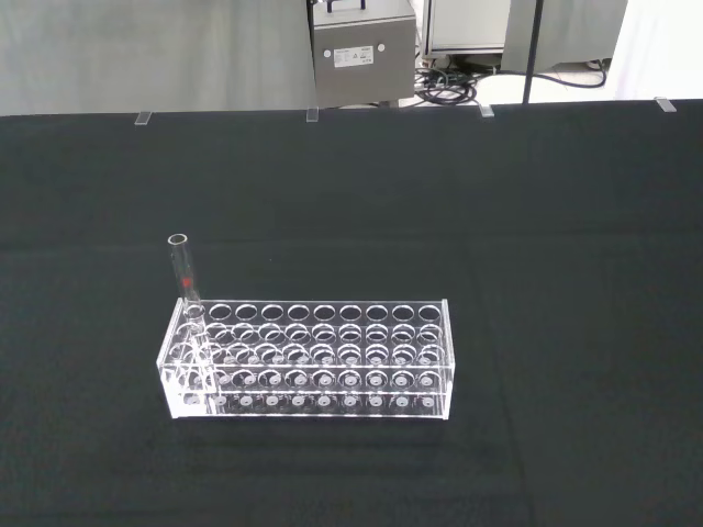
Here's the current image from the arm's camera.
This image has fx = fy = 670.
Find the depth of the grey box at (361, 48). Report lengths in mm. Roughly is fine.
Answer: 2198 mm
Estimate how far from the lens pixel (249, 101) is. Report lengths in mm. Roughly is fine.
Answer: 2159 mm
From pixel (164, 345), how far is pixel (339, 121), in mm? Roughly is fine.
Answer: 556 mm
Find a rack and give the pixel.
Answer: (308, 362)
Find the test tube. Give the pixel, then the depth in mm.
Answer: (183, 272), 592 mm
